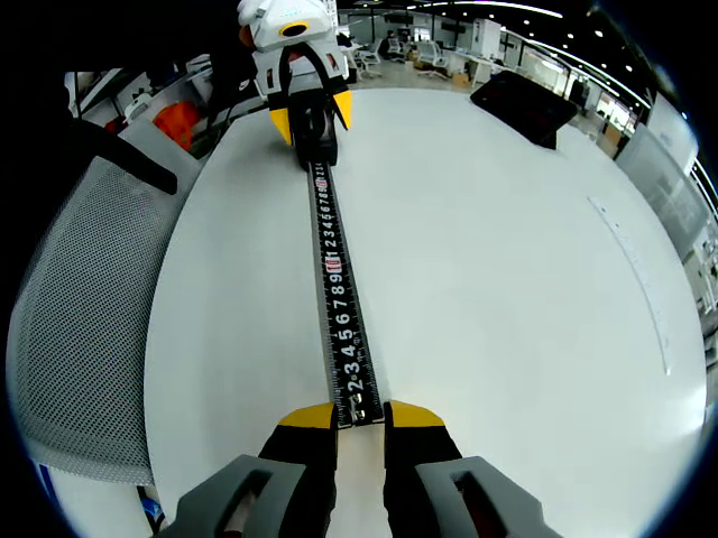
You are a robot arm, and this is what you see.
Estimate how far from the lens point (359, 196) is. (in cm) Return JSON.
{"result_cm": 21.2}
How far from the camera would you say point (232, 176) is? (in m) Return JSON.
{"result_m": 0.257}
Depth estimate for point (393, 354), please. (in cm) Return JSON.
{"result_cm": 14.2}
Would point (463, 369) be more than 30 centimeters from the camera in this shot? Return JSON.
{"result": false}
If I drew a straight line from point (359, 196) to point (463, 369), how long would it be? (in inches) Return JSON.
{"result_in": 6.7}
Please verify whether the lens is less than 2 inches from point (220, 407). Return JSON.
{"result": false}
